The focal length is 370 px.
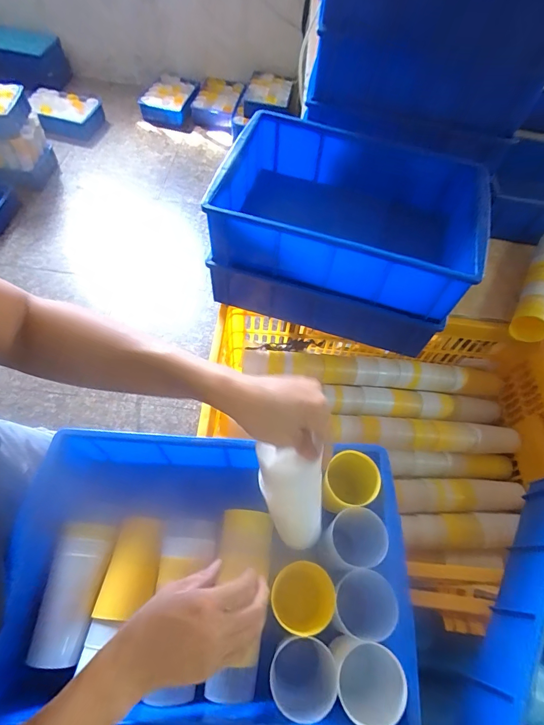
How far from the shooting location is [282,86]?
235.9 centimetres

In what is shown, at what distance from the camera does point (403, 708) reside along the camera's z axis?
0.318m

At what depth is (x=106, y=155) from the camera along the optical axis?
2.058 m

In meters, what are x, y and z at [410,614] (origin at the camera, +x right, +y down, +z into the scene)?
(0.142, 0.258, 0.361)

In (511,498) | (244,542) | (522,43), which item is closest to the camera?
(244,542)

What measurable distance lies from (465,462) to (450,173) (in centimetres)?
54.2

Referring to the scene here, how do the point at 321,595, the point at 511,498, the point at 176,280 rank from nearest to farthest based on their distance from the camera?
the point at 321,595 → the point at 511,498 → the point at 176,280

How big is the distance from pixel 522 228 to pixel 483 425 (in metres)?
0.440

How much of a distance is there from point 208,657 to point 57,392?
132.0 cm

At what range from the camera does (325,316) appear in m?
0.610

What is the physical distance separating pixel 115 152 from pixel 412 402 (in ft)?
7.062

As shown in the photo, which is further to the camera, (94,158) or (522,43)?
(94,158)

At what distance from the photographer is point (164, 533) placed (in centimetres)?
43.1

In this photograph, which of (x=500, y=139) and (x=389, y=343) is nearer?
(x=389, y=343)

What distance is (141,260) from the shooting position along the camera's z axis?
207.3 centimetres

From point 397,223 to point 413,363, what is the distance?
0.297 m

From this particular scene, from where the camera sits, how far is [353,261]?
52.0 cm

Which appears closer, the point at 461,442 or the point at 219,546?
the point at 219,546

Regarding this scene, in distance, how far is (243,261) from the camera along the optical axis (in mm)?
611

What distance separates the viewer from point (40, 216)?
179.6cm

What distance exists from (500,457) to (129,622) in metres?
0.736

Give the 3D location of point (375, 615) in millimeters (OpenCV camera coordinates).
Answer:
(104, 256, 357)

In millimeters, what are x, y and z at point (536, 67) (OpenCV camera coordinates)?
(401, -444, 561)
